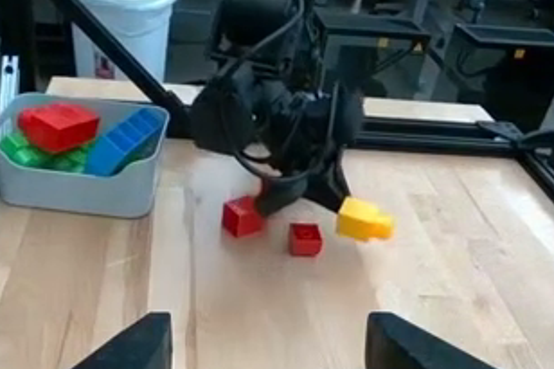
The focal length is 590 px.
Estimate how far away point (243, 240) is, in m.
0.66
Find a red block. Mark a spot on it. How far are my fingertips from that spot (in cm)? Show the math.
Where the fingertips would meet: pixel (269, 331), depth ≈ 10.9 cm
Red block: pixel (60, 125), depth ≈ 65.5 cm
Forward = object depth - fingertip depth = 65.5 - 10.9 = 54.6 cm
Right of the fingertips ≈ -18.2 cm
Down from the fingertips ≈ -13.9 cm
Straight-line distance = √(forward² + right² + down²) = √(54.6² + (-18.2)² + (-13.9)²) = 59.2 cm
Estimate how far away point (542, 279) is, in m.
0.64
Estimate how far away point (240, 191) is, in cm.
73.8
